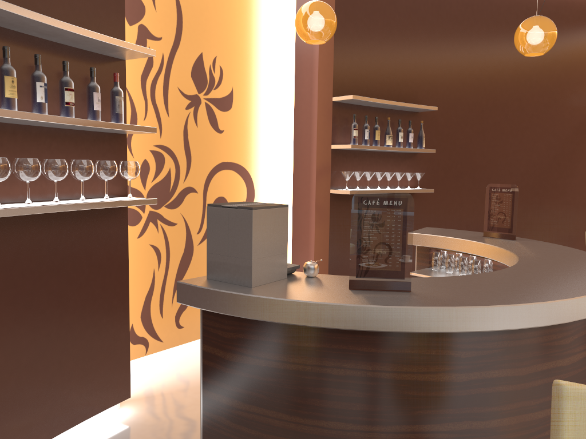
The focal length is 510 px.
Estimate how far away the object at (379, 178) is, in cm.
512.8
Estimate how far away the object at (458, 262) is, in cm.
397.6
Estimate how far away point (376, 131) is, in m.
4.997
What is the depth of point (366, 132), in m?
4.894
